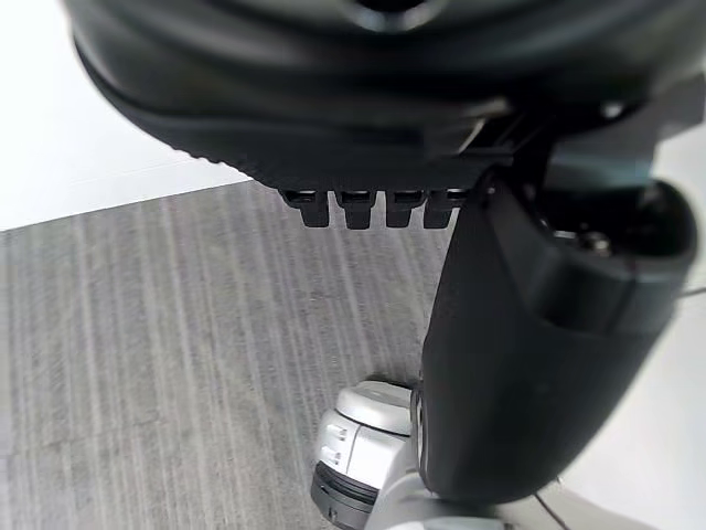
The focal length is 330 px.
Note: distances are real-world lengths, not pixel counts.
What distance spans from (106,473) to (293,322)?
15.36 inches

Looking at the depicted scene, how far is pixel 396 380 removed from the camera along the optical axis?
0.58 m

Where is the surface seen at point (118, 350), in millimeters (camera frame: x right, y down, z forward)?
(-449, 124, 586)

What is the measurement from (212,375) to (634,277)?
646mm

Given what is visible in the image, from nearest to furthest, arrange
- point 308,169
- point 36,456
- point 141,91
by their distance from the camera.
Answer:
point 141,91, point 308,169, point 36,456

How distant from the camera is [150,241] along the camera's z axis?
2.086ft

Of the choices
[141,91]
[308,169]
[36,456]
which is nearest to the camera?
[141,91]

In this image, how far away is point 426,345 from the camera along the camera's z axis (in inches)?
3.20

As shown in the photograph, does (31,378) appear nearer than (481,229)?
No

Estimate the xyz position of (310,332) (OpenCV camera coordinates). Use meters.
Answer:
(-0.109, 0.094, 0.602)

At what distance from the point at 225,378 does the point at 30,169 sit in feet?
1.50

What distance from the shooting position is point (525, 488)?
0.236 feet

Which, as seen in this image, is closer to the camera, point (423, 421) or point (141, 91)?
point (141, 91)

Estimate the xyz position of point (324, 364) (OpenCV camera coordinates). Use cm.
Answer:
(-8.0, 15.0, 58.9)

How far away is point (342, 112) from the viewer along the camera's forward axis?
46mm

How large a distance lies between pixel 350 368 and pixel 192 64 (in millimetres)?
578

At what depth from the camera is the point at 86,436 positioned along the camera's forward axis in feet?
1.81

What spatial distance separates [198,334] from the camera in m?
0.59

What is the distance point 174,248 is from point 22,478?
460 millimetres

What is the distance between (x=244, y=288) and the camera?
2.027ft

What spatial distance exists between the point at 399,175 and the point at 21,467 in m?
0.83

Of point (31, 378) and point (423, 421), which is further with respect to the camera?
point (31, 378)

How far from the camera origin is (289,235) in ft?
2.12
